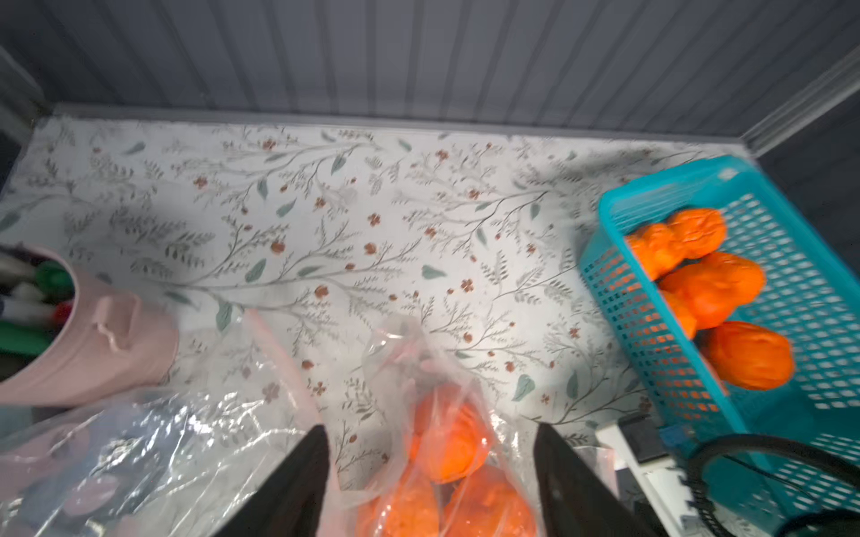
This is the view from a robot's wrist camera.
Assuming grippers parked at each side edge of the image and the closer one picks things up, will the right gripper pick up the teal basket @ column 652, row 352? yes
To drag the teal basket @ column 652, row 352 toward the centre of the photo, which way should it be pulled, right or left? left
